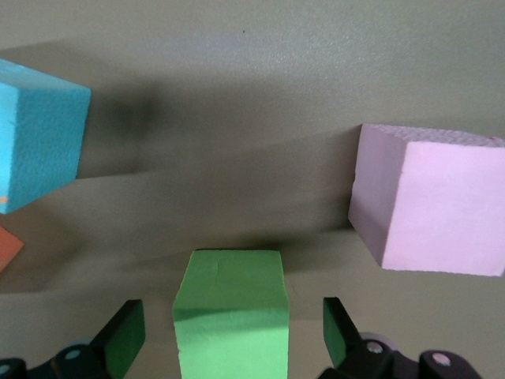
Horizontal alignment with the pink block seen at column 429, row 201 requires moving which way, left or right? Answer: right
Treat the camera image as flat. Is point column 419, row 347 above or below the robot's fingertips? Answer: below
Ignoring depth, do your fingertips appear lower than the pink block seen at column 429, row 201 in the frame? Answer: yes
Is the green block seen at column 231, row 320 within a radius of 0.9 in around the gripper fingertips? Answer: yes
